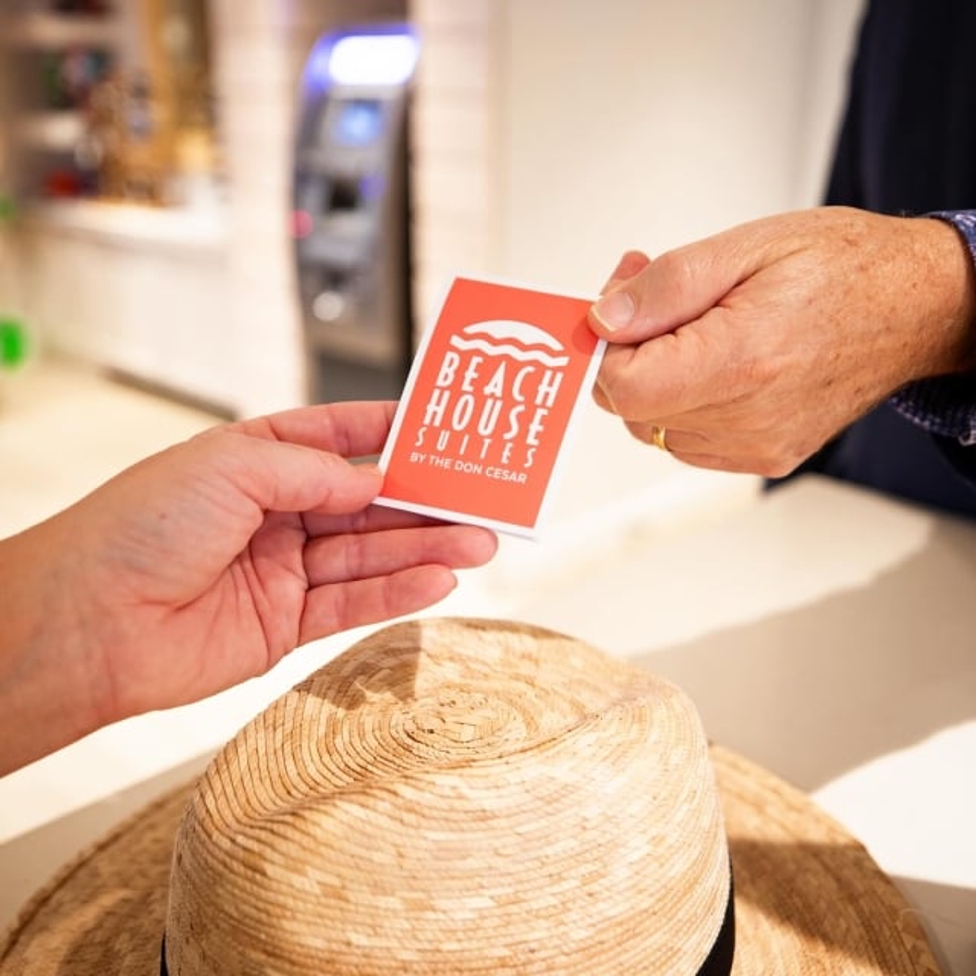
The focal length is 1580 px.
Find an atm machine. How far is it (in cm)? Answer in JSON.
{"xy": [354, 211], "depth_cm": 496.8}
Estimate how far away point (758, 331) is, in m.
2.473
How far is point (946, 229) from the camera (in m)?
2.641
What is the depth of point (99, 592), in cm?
239.7
